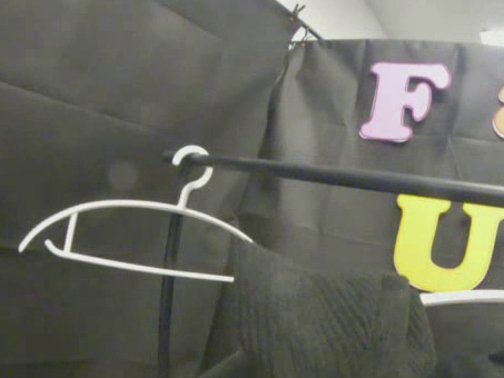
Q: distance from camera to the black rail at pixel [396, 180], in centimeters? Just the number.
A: 29.7
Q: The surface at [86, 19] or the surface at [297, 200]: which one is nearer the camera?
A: surface at [86, 19]
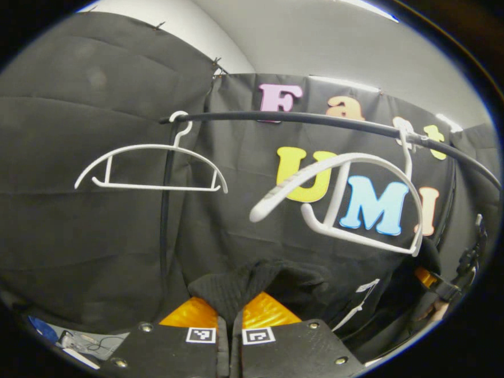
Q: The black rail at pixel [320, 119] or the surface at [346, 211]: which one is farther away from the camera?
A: surface at [346, 211]
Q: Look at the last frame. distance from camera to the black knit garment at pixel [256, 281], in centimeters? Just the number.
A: 11.7
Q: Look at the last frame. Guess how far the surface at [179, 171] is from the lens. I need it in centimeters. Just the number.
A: 101.1
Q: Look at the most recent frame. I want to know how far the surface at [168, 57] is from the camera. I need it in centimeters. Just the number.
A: 79.6
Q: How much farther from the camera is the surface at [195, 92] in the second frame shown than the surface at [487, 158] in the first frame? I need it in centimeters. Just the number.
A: 17.7
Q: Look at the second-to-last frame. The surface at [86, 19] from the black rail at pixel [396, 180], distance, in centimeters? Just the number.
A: 101.5
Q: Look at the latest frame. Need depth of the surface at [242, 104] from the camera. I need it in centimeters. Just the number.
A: 114.1
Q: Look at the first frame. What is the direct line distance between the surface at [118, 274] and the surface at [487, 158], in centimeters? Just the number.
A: 115.2
